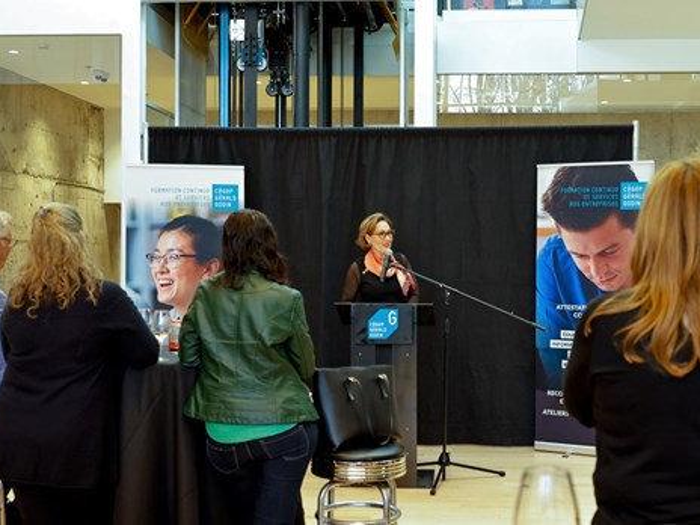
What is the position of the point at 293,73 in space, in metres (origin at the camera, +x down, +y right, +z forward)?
(-1.63, -0.49, 8.95)

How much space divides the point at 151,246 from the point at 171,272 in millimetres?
242

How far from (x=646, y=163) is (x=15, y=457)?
471 centimetres

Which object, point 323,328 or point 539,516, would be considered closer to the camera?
point 539,516

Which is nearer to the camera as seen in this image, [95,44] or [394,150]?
[394,150]

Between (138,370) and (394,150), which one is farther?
(394,150)

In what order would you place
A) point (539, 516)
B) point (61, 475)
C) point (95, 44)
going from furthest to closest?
point (95, 44) → point (61, 475) → point (539, 516)

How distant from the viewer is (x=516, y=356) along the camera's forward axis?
7.39 meters

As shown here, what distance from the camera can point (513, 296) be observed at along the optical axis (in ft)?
24.4

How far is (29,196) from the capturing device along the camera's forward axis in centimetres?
1227

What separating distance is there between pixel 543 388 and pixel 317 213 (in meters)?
2.04

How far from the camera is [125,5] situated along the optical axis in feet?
28.4

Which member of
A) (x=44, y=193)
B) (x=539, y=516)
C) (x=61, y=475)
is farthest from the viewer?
(x=44, y=193)

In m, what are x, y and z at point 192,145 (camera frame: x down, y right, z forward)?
(-0.87, -1.17, 7.75)

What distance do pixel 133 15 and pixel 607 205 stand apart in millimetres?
4262

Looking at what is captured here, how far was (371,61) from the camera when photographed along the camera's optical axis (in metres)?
9.43

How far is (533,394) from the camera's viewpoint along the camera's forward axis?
741 cm

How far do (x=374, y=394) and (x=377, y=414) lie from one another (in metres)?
0.08

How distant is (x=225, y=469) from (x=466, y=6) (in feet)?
22.5

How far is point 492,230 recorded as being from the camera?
746cm

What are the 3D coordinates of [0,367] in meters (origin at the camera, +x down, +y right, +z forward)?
(0.37, -1.22, 3.68)

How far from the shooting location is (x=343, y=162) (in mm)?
7529

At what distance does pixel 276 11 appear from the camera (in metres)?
8.79
